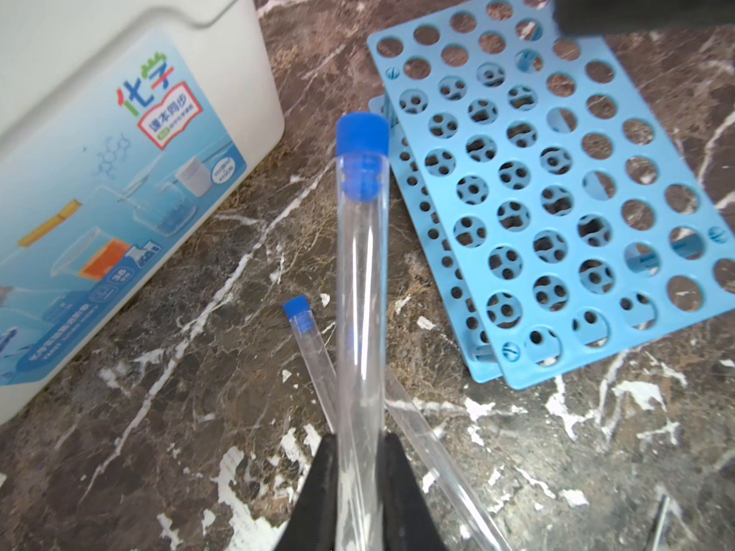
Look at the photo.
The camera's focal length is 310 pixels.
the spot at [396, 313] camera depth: 206 mm
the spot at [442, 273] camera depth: 202 mm
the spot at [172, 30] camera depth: 124 mm
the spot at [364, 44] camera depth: 260 mm
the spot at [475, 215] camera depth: 159 mm
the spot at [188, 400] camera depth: 196 mm
